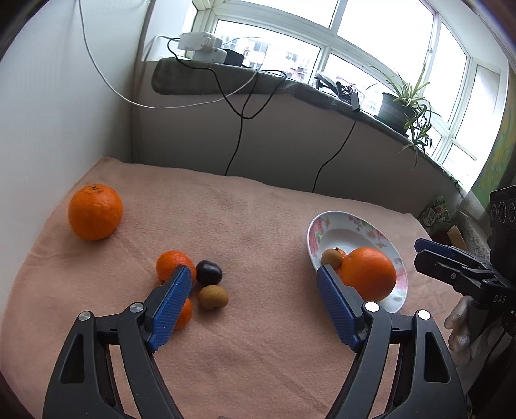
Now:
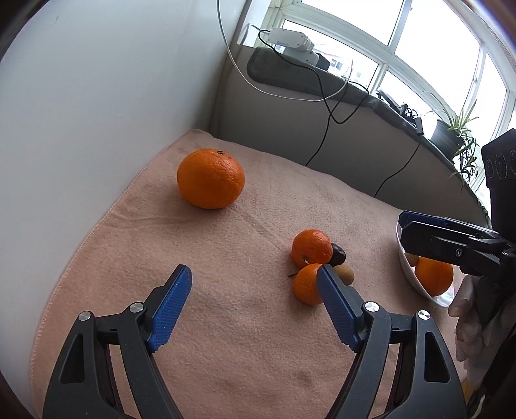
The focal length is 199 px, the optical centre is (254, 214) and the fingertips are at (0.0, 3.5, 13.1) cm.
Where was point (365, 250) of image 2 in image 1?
[265, 260]
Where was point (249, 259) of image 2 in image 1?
[119, 285]
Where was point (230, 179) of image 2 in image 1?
[97, 213]
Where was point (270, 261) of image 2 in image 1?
[136, 285]
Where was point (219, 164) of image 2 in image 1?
[88, 201]
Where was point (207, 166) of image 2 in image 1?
[80, 205]
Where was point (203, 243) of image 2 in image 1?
[87, 273]
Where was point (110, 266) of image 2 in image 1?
[32, 296]
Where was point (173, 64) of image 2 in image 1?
[58, 114]
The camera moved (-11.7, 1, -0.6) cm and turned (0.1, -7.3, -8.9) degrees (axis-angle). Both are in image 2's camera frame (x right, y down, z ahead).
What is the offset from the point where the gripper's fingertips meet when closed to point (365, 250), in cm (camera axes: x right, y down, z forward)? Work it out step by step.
Match in image 1: (265, 260)
Lens distortion: too large to triangulate
Depth ~ 23.5 cm
Right of the camera ~ 15.1 cm
Down from the camera ~ 4.9 cm
Offset = (right, down, depth) - fingertips = (15.1, 4.9, 23.5) - (0.0, 3.5, 13.1) = (15.1, 1.4, 10.4) cm
Between the fingers? no
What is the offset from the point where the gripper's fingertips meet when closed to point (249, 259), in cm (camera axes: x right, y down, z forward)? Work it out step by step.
Match in image 1: (119, 285)
Lens distortion: too large to triangulate
Depth ~ 17.7 cm
Right of the camera = (x - centre x) * depth / focal length = (249 - 254) * 17.7 / 199 = -0.4 cm
Down from the camera = (y - centre y) * depth / focal length = (259 - 214) * 17.7 / 199 = 4.0 cm
Offset = (right, down, depth) - fingertips = (-0.4, 4.0, 17.7) - (0.0, 3.5, 13.1) = (-0.4, 0.5, 4.6) cm
Between the fingers? no
